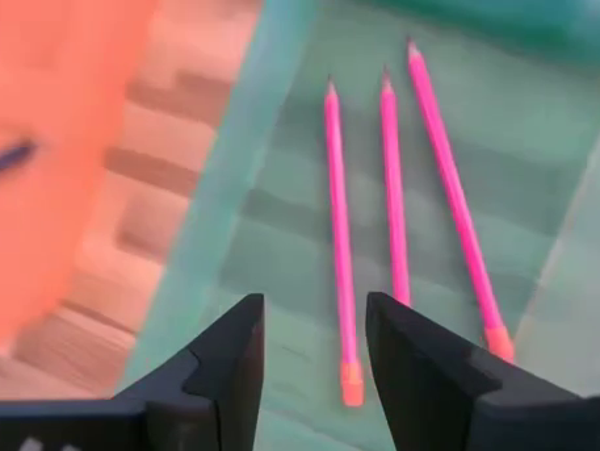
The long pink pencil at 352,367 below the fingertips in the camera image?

Yes.

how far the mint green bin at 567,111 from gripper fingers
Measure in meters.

My estimate: 0.208 m.

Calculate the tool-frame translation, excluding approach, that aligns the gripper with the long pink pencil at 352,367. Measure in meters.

You'd move 0.029 m right and 0.096 m down.

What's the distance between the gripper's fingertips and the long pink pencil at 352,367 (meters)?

0.143 m, roughly.

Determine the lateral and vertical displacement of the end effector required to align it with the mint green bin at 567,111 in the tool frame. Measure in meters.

Move the gripper 0.145 m right and 0.039 m up.

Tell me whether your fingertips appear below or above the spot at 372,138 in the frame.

In the frame, the fingertips are below the spot at 372,138.

